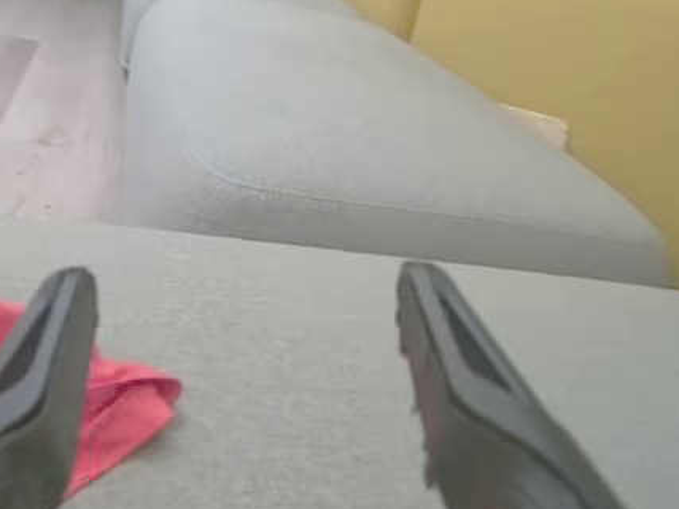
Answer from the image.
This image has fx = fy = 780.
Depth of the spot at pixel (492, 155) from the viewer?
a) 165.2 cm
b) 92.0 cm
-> b) 92.0 cm
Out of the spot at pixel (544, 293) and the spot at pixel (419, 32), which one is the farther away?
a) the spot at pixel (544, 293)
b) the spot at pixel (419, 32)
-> b) the spot at pixel (419, 32)
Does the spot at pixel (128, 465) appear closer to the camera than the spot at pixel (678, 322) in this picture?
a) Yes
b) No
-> a) Yes
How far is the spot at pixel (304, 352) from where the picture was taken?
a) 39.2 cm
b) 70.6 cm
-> a) 39.2 cm
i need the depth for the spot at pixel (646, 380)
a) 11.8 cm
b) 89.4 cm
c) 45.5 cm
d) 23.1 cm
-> c) 45.5 cm
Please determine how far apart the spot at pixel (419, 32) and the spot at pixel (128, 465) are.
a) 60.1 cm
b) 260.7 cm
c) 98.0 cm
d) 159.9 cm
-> d) 159.9 cm
